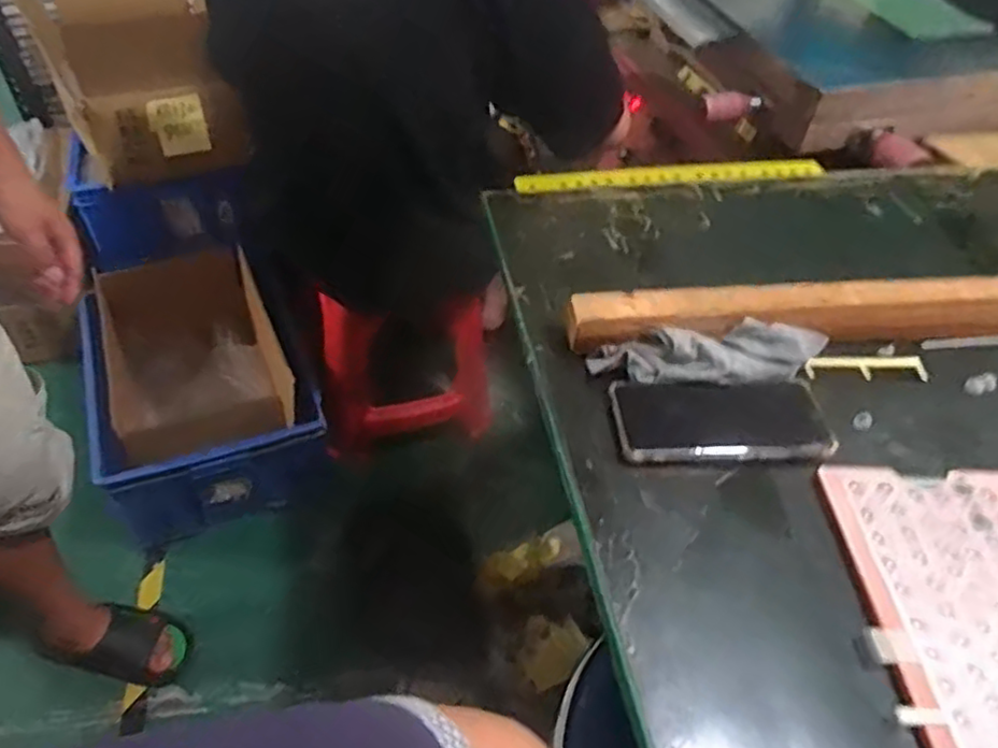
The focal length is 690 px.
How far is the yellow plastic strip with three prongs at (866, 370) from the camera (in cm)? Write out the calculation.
Edges: (803, 366), (926, 369)
Physical span ≈ 10.9 cm
Apparent span = √((926 − 803)² + (369 − 366)²) = 123 px
Depth = focal length × physical span / apparent span = 690 × 10.9 / 123 = 61.1 cm
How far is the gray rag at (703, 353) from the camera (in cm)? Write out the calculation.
Edges: (593, 351), (823, 350)
Physical span ≈ 19.7 cm
Apparent span = √((823 − 593)² + (351 − 350)²) = 230 px
Depth = focal length × physical span / apparent span = 690 × 19.7 / 230 = 59.1 cm
